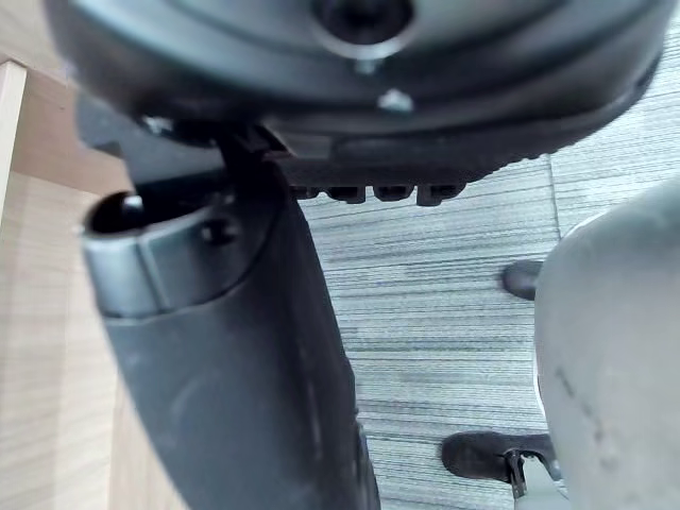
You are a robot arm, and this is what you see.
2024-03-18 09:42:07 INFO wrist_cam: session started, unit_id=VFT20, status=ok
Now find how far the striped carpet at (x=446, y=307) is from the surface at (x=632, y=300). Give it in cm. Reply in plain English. I get 45.9 centimetres.
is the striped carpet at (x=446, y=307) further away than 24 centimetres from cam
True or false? true
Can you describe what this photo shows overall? Dark robot or gripper hardware fills much of the view, seen very close up. Behind it is a floor with grey streaky lines, with pale wooden surfaces along the left side. On the right is a large, blurry, light grey rounded object with dark parts sticking out near the floor.
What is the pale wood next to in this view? The pale wood is next to the black cylindrical part, on its left side.
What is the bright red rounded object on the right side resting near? The rounded object on the right is light grey, not red, and it appears above the streaky grey floor.
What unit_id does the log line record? VFT20
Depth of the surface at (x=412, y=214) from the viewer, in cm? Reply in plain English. The camera is 61.7 centimetres from the surface at (x=412, y=214).
